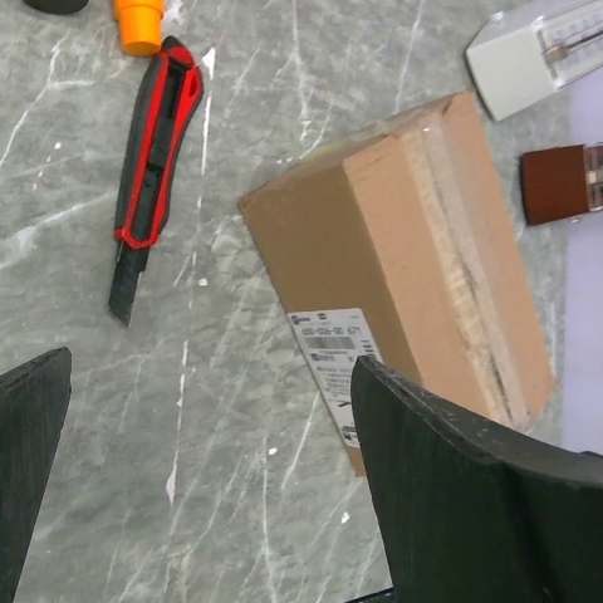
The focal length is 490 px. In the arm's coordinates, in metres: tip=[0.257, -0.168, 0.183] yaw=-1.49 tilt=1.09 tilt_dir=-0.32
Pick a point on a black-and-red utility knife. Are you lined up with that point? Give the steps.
Black-and-red utility knife: at (171, 93)
Going straight down, the gripper lands at: (47, 350)
Gap right in the picture ≈ 0.067 m
Gap up in the picture ≈ 0.168 m
Picture right, in the arm's axes = (cos(yaw), sin(yaw)) = (cos(-1.49), sin(-1.49)) = (0.081, -0.997)
Picture up, in the arm's axes = (-sin(yaw), cos(yaw)) = (0.997, 0.081)
Move = gap right * picture right + gap up * picture up = 0.067 * (0.081, -0.997) + 0.168 * (0.997, 0.081) = (0.173, -0.053) m
Target = tip + move = (0.257, -0.168) + (0.173, -0.053) = (0.430, -0.221) m
Distance to move = sqrt(0.173^2 + (-0.053)^2) = 0.181 m
Lined up (within 0.02 m)? 0.181 >= 0.02, so no
